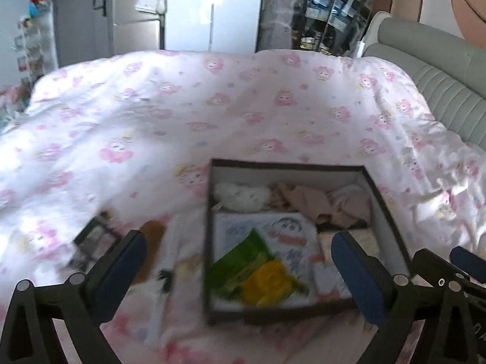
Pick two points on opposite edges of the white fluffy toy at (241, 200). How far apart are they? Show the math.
Physical size ≈ 4.7 cm
Edges: (240, 212), (243, 185)
Apparent size = √((243 − 240)² + (212 − 185)²) = 27 px
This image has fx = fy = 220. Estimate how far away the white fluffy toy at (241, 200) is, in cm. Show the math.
Distance = focal length × physical size / apparent size = 220 × 4.7 / 27 = 38.3 cm
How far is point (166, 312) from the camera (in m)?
0.26
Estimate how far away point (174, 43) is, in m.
1.66
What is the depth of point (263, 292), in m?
0.24
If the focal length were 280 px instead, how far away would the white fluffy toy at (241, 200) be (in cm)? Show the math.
Distance = focal length × physical size / apparent size = 280 × 4.7 / 27 = 48.7 cm
